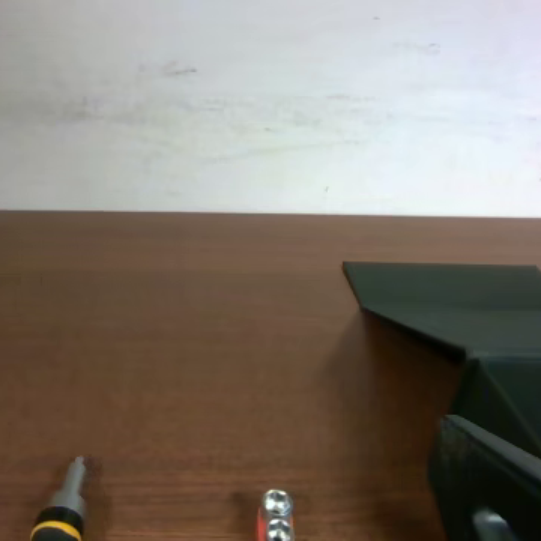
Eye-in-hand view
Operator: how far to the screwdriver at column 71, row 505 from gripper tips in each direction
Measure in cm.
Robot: 6.6 cm to the left, 14.4 cm down and 9.9 cm forward.
